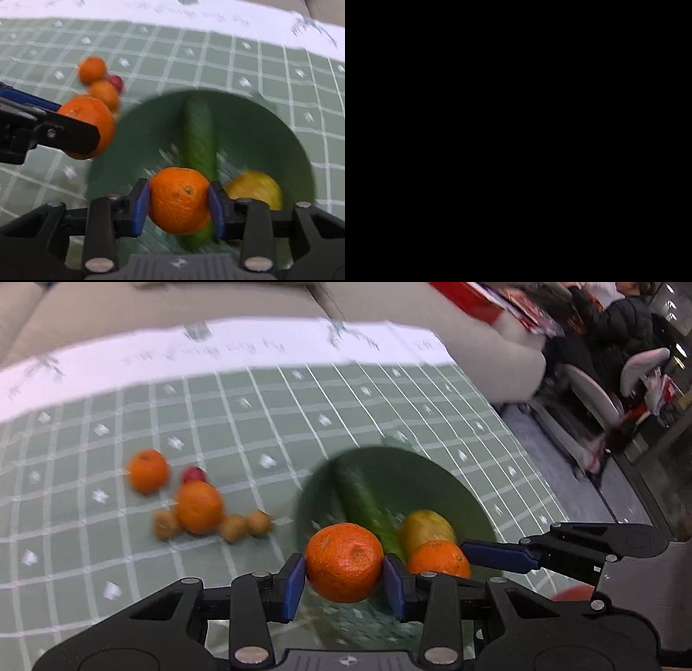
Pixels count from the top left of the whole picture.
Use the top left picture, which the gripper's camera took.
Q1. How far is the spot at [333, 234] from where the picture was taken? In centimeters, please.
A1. 7.2 cm.

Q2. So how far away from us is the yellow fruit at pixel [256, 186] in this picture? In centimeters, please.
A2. 23.2 cm.

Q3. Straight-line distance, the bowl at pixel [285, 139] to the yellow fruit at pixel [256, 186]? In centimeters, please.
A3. 6.1 cm.

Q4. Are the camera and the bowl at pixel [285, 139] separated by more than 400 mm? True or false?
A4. False.

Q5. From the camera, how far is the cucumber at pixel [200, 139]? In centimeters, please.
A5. 24.8 cm.

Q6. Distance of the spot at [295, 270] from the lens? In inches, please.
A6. 2.1 in.

